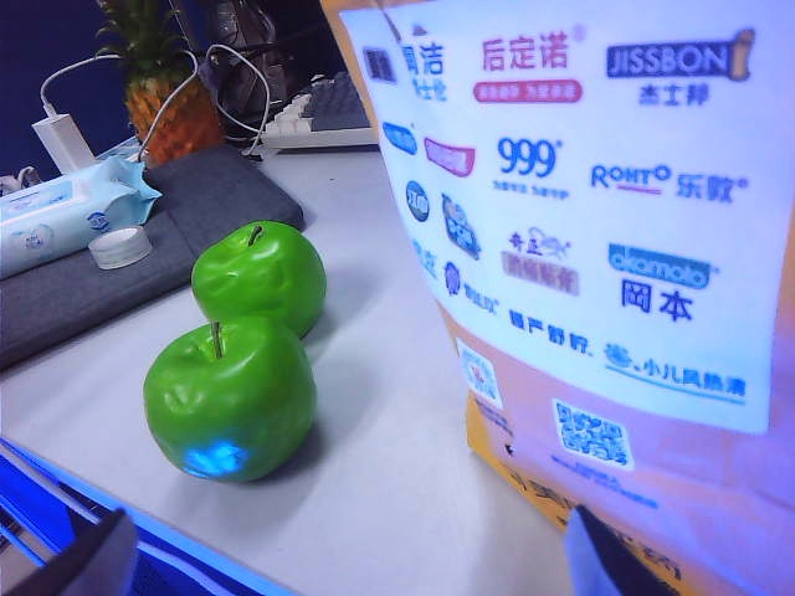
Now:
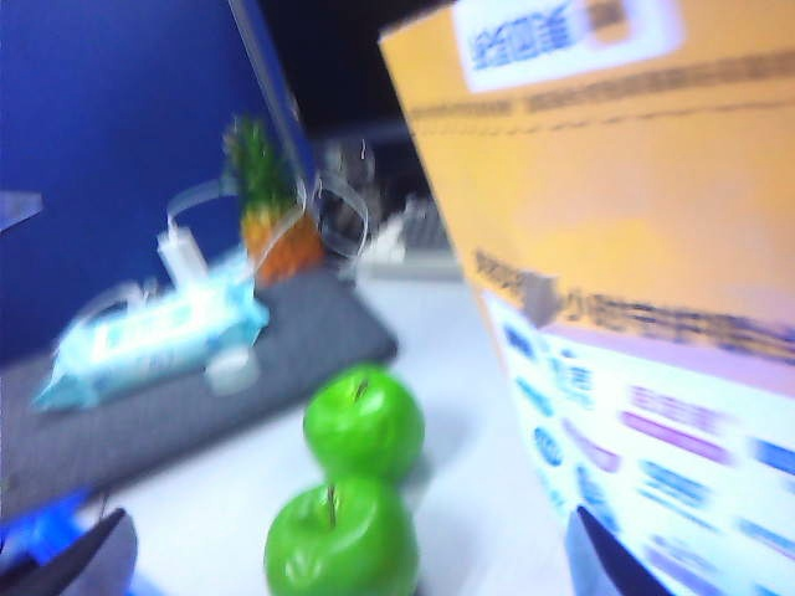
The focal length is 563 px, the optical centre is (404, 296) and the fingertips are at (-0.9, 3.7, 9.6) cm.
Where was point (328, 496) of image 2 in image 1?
[213, 331]
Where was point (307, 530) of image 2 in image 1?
[190, 363]
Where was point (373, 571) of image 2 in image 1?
[260, 396]
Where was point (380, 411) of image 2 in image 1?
[275, 255]
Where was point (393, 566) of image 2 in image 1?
[284, 395]
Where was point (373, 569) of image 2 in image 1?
[260, 394]
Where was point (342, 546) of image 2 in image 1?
[226, 374]
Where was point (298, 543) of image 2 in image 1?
[180, 374]
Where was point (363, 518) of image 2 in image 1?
[250, 349]
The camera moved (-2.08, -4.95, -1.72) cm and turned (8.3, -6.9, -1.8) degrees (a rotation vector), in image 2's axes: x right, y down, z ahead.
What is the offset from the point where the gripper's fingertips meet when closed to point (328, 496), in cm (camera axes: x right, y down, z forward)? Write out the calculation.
Match in image 1: (213, 331)
Lens distortion: small
Without the rotation = (213, 331) rotated by (-8.3, 6.9, 1.8) degrees = (281, 407)
Parallax in y = 407 - 496 = -89 px
Pixels from centre = 407 - 296 = 111 px
Depth = (focal length · move down - pixels from centre · move ahead) / parallax = (563 · (-4.95) - 111 · (-1.72)) / (-89) = (-2786.85 - (-190.92)) / (-89) = -2595.93 / (-89) = 29.2 cm
Right of the camera = (x - centre x) · depth / focal length = (328 - 404) · 29.2 / 563 = -3.9 cm
Down from the camera = (y - centre y) · depth / focal length = (496 - 296) · 29.2 / 563 = 10.4 cm
Offset = (right, down, depth) - fingertips = (-3.9, 10.4, 29.2) - (-0.9, 3.7, 9.6) = (-3.0, 6.7, 19.6) cm
Would closing now pinch that exact spot? no
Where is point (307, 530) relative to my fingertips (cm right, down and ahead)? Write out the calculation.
Match in image 1: (190, 363)
Lens distortion: small
Without the rotation = (190, 363) rotated by (-8.3, 6.9, 1.8) degrees = (257, 438)
Parallax in y = 438 - 530 = -92 px
Pixels from centre = 438 - 296 = 142 px
Depth = (focal length · move down - pixels from centre · move ahead) / parallax = (563 · (-4.95) - 142 · (-1.72)) / (-92) = (-2786.85 - (-244.24)) / (-92) = -2542.61 / (-92) = 27.6 cm
Right of the camera = (x - centre x) · depth / focal length = (307 - 404) · 27.6 / 563 = -4.8 cm
Down from the camera = (y - centre y) · depth / focal length = (530 - 296) · 27.6 / 563 = 11.5 cm
Offset = (right, down, depth) - fingertips = (-4.8, 11.5, 27.6) - (-0.9, 3.7, 9.6) = (-3.9, 7.8, 18.0) cm
Would closing now pinch that exact spot? no
